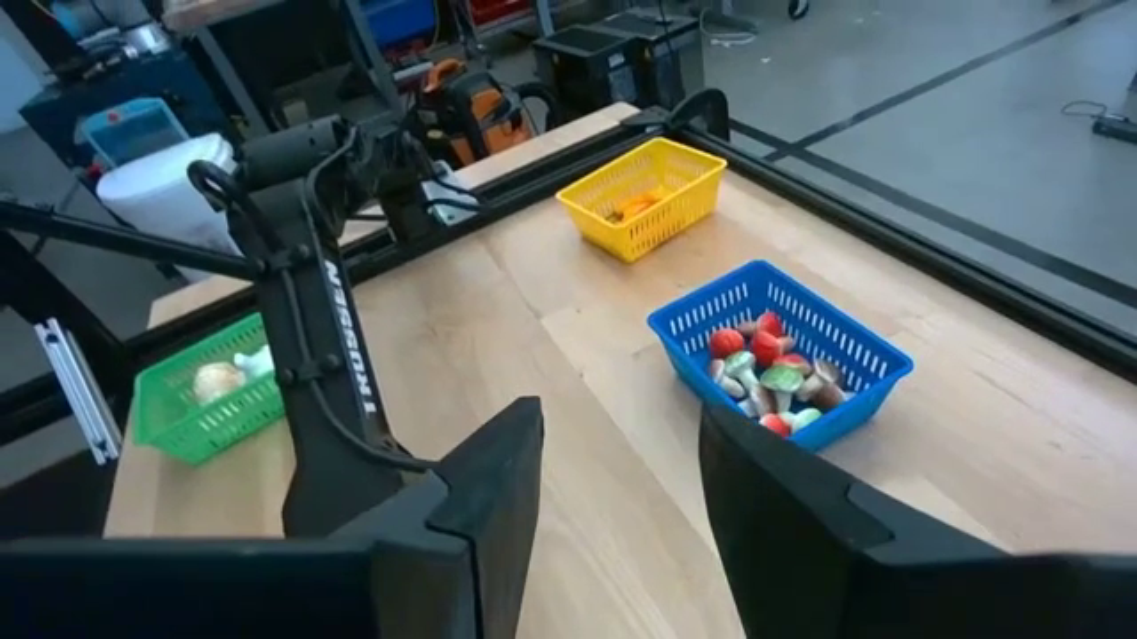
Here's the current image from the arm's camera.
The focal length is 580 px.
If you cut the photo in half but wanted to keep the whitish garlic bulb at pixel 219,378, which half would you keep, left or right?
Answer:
left
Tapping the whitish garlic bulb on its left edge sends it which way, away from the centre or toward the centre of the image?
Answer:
toward the centre
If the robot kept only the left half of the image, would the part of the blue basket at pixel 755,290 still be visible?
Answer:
no
